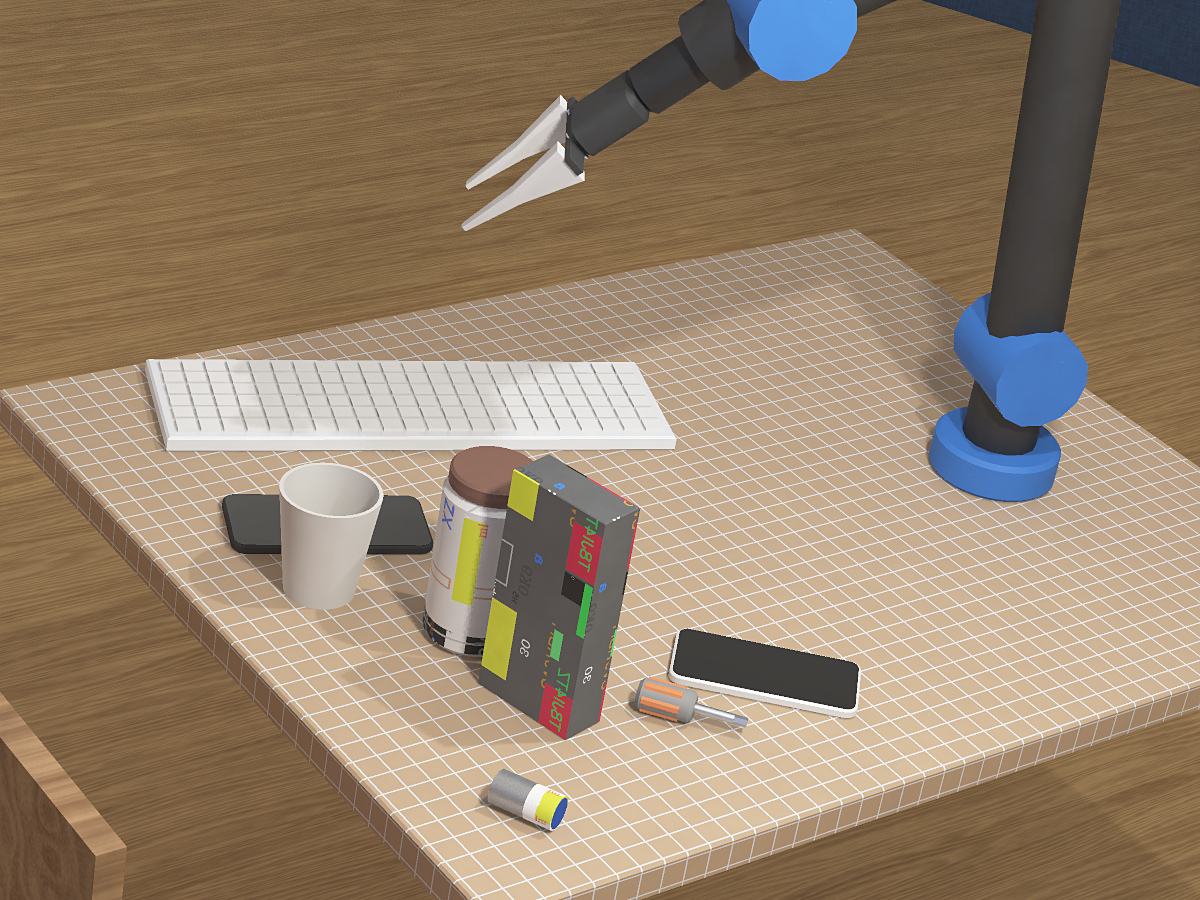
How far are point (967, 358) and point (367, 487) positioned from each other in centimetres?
57.9

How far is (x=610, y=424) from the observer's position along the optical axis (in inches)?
98.67

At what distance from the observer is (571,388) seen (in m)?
2.550

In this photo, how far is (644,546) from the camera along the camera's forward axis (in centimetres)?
237.8

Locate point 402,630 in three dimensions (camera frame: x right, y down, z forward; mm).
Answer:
(-149, 136, 2222)

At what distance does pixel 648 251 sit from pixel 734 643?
6.716 ft

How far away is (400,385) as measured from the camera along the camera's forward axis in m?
2.508

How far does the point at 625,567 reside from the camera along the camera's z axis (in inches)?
82.17

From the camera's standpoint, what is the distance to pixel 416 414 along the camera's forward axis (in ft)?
8.103

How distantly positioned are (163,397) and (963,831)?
44.94 inches

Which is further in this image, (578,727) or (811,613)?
(811,613)

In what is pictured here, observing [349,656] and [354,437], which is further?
[354,437]

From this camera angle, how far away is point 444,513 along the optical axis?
7.087 feet

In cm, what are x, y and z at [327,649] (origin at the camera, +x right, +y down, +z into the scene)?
(-20.2, 14.8, 218.5)

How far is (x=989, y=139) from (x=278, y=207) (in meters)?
1.263

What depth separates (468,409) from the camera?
2.491 m

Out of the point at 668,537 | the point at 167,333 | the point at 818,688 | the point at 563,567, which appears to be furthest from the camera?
the point at 167,333
